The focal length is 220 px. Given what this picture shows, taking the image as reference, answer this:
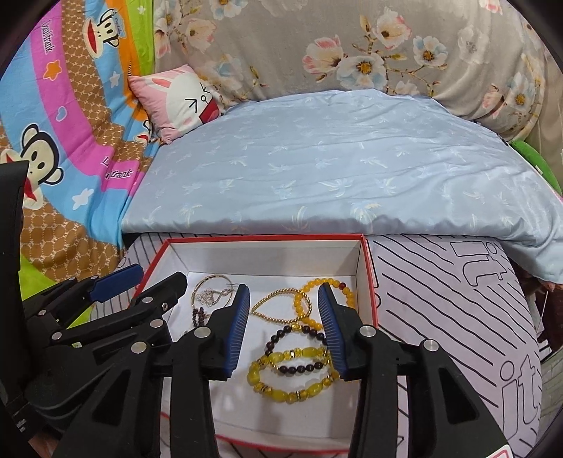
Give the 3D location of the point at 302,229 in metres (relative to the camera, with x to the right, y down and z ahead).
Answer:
(0.025, -0.010, 0.283)

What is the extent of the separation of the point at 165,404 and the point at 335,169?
40.6 centimetres

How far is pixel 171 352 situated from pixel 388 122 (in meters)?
0.704

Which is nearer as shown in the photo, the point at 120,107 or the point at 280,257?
the point at 280,257

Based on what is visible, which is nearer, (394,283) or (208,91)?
(394,283)

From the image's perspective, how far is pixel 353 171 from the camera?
0.340 meters

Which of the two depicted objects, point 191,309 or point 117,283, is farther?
point 191,309

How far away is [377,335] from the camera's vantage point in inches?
2.84

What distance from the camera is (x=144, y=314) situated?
0.300 feet

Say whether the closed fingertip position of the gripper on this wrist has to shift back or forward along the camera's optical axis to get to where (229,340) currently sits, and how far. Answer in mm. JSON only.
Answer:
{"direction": "back", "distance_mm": 53}

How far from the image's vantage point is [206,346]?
71 mm

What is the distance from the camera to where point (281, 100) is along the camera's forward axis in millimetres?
807

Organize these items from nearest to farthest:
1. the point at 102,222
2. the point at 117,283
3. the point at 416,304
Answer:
the point at 117,283, the point at 416,304, the point at 102,222

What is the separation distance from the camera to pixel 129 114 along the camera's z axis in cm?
54.3

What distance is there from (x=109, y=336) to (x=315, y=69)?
1.022 metres

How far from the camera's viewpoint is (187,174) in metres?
0.433

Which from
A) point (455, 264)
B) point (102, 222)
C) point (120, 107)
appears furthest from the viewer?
point (120, 107)

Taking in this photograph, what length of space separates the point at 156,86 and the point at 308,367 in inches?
37.08

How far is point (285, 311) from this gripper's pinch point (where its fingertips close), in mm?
103

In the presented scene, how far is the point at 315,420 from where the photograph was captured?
0.447ft

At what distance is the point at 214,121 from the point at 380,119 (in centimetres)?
63.1

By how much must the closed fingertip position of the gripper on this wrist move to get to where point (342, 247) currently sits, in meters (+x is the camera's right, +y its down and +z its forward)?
(0.058, -0.026, 0.082)

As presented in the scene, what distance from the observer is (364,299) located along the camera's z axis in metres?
0.177

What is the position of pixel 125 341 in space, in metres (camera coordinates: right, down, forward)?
(-0.067, 0.044, 0.068)

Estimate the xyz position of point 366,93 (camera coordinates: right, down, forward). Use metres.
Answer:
(0.355, -0.609, 0.727)

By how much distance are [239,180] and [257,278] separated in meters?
0.191

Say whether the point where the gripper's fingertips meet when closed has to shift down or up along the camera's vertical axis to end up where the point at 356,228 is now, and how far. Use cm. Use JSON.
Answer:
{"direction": "up", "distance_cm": 4.8}
